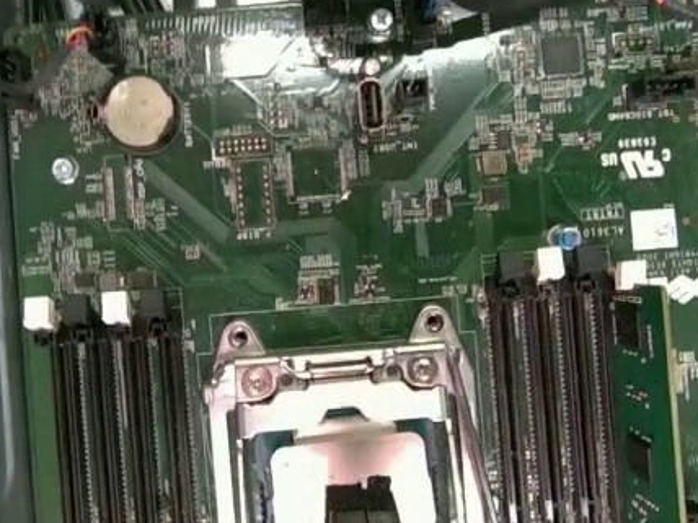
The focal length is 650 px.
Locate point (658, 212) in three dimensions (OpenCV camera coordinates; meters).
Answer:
(0.090, -0.014, 0.190)

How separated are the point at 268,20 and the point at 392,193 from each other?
62mm

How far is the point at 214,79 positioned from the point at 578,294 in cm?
12.0

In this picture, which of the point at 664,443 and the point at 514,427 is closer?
the point at 664,443

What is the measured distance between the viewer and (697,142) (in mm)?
191

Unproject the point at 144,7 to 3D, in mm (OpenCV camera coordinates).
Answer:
(-63, -79, 195)

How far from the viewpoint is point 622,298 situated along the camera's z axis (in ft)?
0.575

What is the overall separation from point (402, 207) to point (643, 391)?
80 mm

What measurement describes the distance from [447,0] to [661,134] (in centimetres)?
7.4

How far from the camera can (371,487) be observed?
0.168 metres

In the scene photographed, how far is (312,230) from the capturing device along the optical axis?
0.186m

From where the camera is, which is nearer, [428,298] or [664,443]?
[664,443]

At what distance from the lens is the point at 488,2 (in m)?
0.177

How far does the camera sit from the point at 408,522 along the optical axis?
0.176m

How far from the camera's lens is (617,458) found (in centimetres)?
18.4

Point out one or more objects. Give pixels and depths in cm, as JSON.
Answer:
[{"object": "green board", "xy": [459, 197], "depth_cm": 18.8}, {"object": "cpu", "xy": [297, 486], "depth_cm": 17.8}]

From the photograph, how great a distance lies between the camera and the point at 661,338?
160mm
